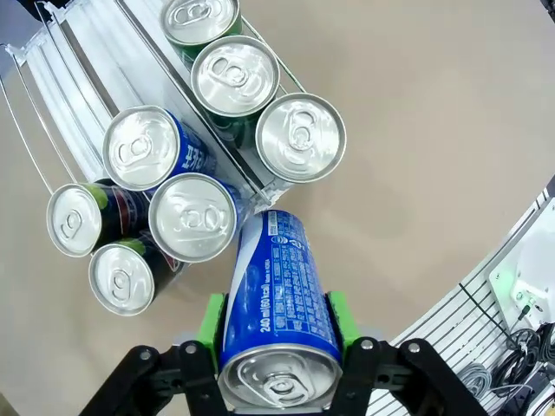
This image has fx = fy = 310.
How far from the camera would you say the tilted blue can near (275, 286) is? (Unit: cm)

12.7

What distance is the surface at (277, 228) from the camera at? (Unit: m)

0.181

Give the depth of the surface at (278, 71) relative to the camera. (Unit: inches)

6.8

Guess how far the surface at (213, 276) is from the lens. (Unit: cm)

32.4

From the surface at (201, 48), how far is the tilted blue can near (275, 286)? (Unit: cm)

14.6

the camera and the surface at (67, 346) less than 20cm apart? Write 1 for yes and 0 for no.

0

